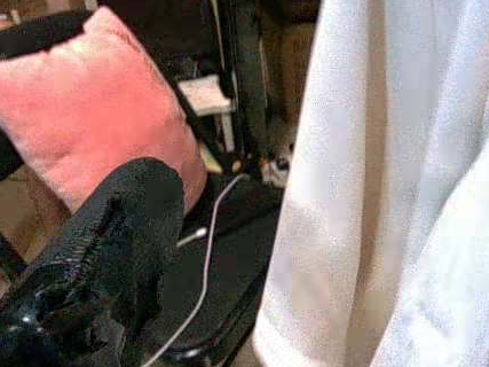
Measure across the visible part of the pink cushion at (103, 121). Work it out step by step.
Real span ≈ 24.9 cm
Edge pixels: (35, 169), (164, 80)
Span in pixels = sqrt((164 - 35)^2 + (169 - 80)^2) = 157 px
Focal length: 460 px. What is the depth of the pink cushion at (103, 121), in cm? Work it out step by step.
Distance = focal length * real span / span in pixels = 460 * 24.9 / 157 = 73.0 cm
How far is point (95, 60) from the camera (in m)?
0.712
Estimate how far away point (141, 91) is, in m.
0.750
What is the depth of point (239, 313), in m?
0.708
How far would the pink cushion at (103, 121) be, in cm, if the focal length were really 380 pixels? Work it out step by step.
Distance = focal length * real span / span in pixels = 380 * 24.9 / 157 = 60.3 cm
